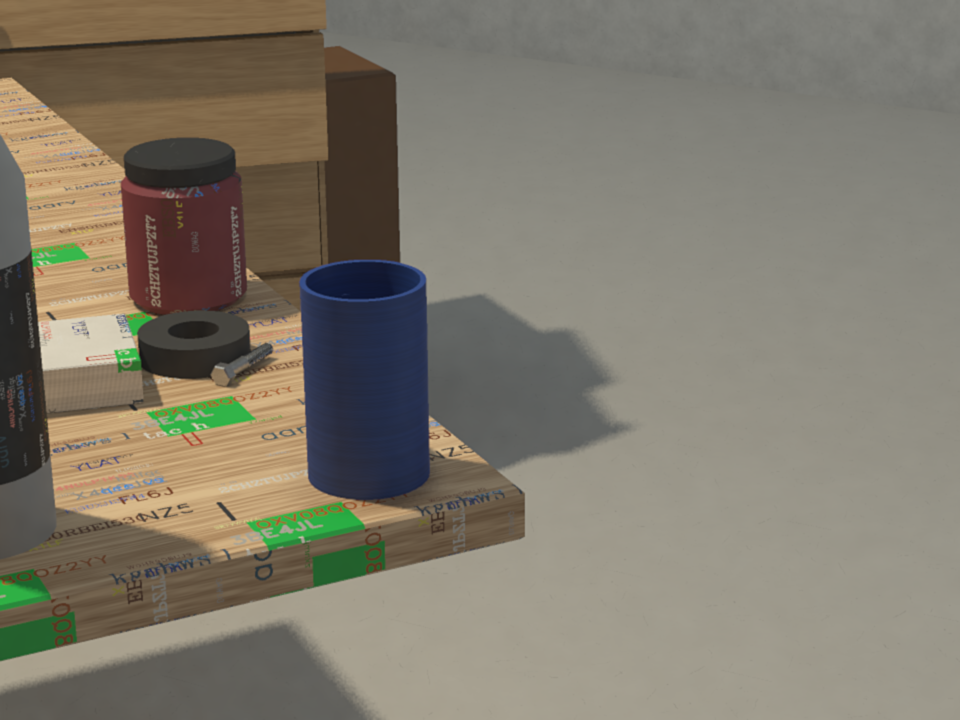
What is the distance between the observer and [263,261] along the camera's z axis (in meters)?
2.524

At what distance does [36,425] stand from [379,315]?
0.593 feet

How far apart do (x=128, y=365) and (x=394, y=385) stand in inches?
8.28

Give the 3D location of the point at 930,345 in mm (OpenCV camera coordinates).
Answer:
(704, -23, 3191)

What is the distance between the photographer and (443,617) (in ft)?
7.828

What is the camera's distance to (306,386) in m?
1.082

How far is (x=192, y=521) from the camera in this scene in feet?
3.482

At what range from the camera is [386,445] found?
107.4 cm

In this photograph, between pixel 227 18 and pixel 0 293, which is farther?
pixel 227 18

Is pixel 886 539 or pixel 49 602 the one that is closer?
pixel 49 602

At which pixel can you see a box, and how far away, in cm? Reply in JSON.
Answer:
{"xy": [90, 363], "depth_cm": 119.4}

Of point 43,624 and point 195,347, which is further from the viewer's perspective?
point 195,347

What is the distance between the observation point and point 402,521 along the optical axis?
1065 mm

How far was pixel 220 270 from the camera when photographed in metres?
1.343

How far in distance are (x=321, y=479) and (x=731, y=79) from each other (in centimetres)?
379.8

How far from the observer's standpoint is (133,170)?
4.338ft

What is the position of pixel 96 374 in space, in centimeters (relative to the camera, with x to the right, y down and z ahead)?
(-22.4, 0.8, 119.5)

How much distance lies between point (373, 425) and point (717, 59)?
3815 millimetres
